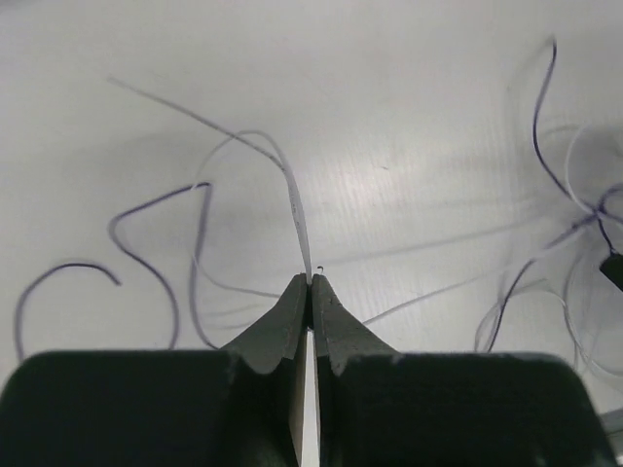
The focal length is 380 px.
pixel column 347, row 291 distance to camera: 10.2 inches
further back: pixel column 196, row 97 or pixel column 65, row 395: pixel column 196, row 97
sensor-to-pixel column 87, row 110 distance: 9.2 inches
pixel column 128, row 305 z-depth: 10.0 inches
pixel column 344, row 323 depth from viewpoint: 3.6 inches
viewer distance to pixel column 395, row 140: 9.7 inches
